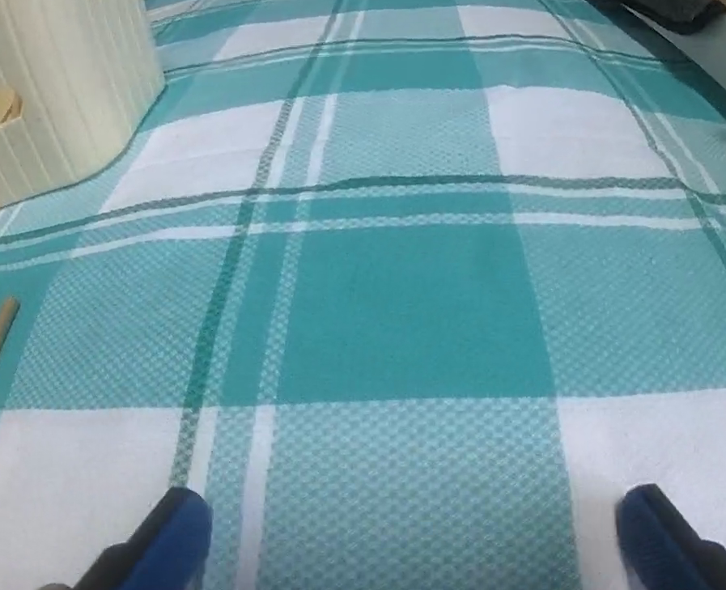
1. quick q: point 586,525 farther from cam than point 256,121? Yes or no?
No
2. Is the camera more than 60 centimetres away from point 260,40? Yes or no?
No
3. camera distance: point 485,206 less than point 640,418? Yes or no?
No
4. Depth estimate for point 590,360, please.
12.6 centimetres
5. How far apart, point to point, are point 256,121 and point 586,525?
22.3 centimetres
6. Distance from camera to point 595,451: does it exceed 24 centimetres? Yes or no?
No
